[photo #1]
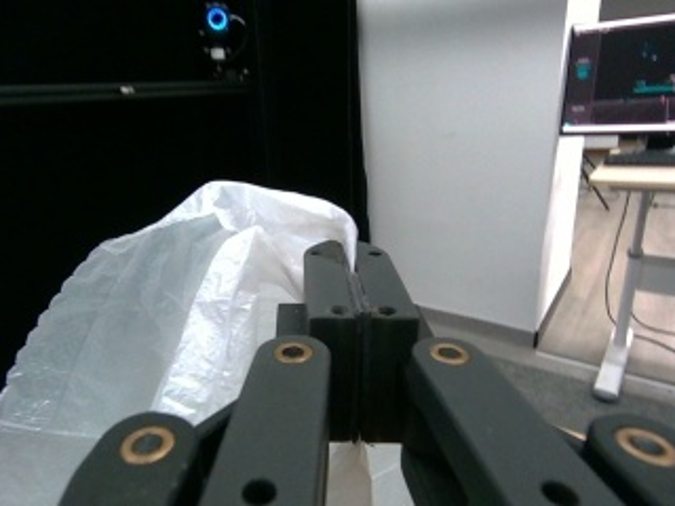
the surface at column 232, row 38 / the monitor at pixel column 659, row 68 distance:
4.3 feet
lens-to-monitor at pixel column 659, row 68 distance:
4.9 feet
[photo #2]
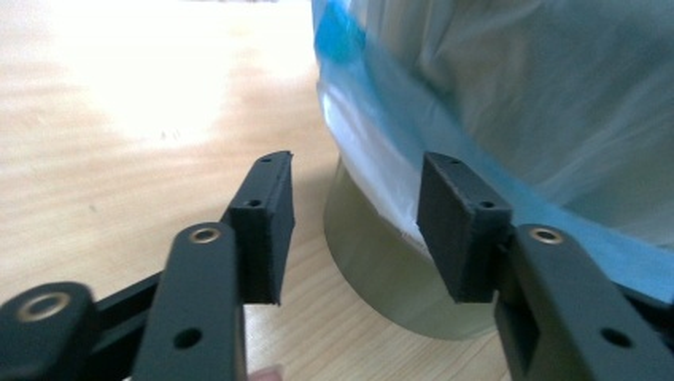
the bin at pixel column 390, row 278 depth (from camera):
0.6 feet
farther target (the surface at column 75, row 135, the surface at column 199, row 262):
the surface at column 75, row 135
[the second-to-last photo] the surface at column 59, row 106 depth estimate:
3.4 feet
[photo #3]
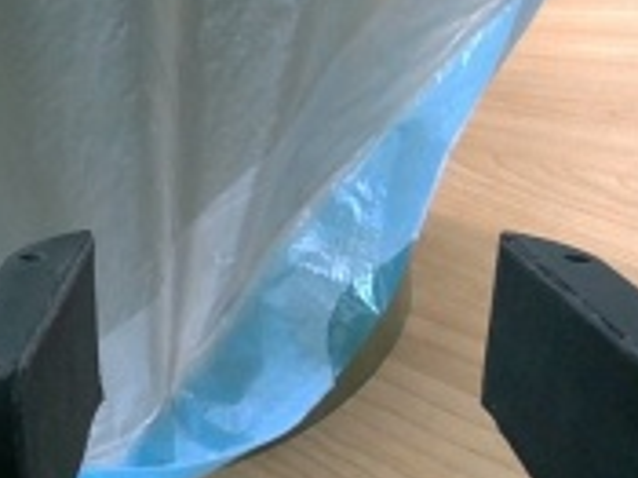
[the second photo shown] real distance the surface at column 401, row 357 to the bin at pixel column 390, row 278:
0.2 feet
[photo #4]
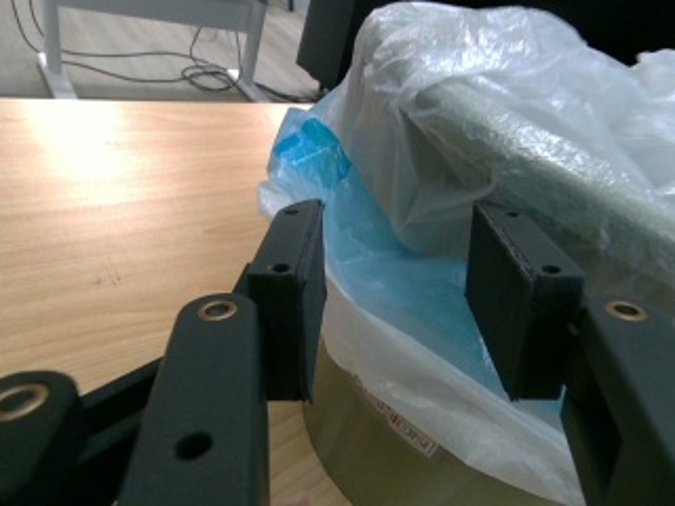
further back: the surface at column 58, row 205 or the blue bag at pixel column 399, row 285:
the surface at column 58, row 205
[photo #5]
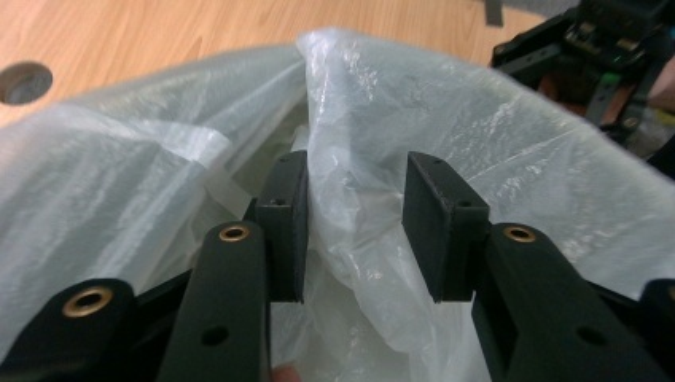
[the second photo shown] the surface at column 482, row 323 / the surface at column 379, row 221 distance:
0.3 feet
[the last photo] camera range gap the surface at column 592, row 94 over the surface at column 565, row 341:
0.6 feet
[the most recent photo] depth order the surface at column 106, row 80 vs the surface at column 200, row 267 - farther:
the surface at column 106, row 80
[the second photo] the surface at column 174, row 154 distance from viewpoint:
0.8 feet
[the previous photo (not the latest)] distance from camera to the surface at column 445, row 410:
0.4 feet
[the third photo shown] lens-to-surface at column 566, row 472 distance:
0.3 feet
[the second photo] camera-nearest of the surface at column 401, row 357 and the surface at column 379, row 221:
the surface at column 379, row 221
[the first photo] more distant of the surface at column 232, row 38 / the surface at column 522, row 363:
the surface at column 522, row 363
